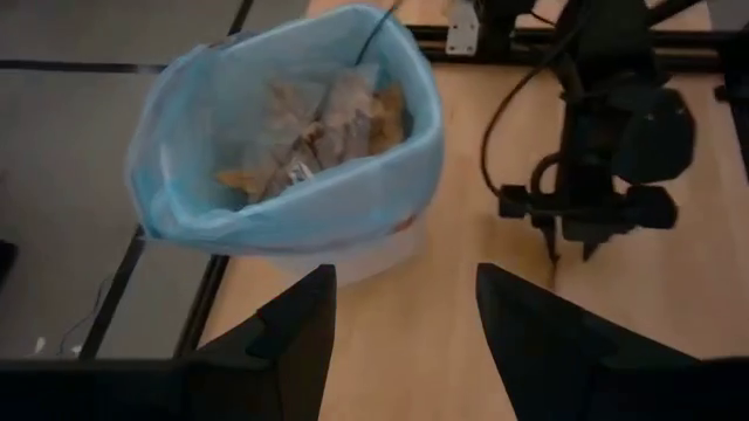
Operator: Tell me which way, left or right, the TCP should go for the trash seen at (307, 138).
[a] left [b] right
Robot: a
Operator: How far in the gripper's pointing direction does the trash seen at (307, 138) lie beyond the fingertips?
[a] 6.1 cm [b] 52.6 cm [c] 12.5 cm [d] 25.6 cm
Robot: d
